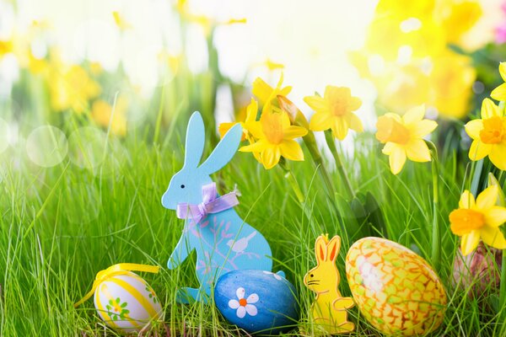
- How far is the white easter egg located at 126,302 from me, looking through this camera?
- The white easter egg located at 126,302 appears at a camera distance of 605mm.
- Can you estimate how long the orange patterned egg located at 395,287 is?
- Measured along its longest side, the orange patterned egg located at 395,287 is about 72mm.
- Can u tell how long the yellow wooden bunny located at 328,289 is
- From one end to the other, the yellow wooden bunny located at 328,289 is roughly 64mm.
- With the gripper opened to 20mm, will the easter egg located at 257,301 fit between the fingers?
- No.
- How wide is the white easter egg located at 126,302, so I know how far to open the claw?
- The estimated width of the white easter egg located at 126,302 is 38mm.
